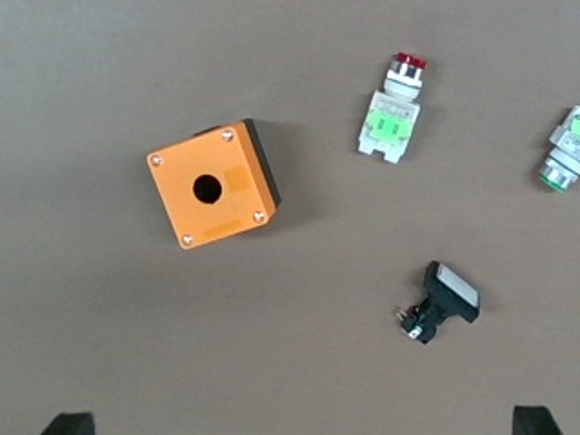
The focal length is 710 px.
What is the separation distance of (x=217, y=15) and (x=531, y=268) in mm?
327

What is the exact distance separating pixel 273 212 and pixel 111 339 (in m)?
0.204

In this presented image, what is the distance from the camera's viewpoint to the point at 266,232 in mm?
594

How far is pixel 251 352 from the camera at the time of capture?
622 mm

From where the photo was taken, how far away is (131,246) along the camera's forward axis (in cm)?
61.4

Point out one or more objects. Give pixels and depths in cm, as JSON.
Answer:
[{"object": "red button", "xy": [397, 108], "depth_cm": 52.7}]

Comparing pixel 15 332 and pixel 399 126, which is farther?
pixel 15 332

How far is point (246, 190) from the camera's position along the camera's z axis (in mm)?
521

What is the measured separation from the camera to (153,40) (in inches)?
22.36

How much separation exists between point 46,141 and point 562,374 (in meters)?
0.474

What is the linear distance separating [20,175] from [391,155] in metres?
0.312

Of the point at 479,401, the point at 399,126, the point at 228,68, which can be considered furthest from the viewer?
the point at 479,401

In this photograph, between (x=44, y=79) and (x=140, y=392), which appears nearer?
(x=44, y=79)

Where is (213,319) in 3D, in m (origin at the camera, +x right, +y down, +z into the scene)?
(-0.064, 0.086, 0.619)

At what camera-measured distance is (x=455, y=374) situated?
0.601 meters

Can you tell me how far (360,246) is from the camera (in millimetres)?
585

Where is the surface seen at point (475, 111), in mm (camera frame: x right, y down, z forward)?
(147, -83, 545)

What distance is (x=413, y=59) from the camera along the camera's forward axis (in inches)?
20.71
